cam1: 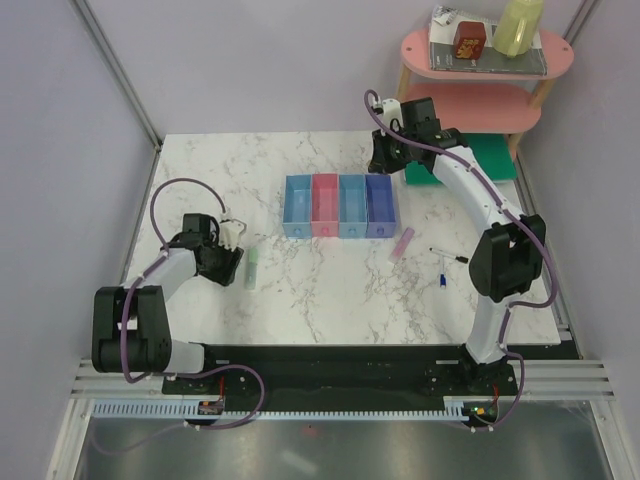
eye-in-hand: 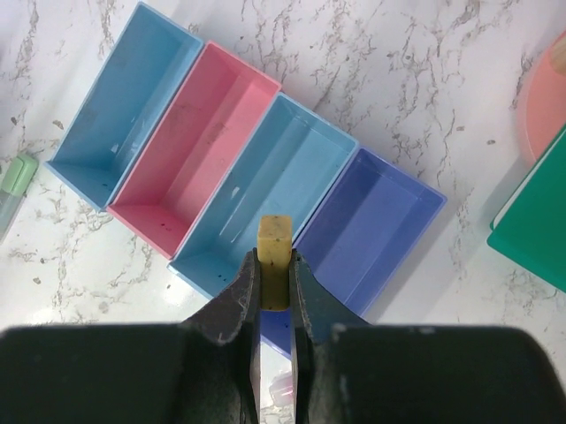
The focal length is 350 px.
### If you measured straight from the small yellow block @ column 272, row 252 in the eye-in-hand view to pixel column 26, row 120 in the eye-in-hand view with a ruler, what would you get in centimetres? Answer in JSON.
{"value_cm": 41.5}

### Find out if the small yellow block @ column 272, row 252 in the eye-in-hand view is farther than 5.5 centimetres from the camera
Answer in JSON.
{"value": true}

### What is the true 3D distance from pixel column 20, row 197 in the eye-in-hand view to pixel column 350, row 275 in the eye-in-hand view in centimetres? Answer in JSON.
{"value_cm": 38.2}

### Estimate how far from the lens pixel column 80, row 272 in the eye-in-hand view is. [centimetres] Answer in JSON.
{"value_cm": 39.0}

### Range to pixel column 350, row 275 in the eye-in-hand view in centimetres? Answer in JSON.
{"value_cm": 32.5}

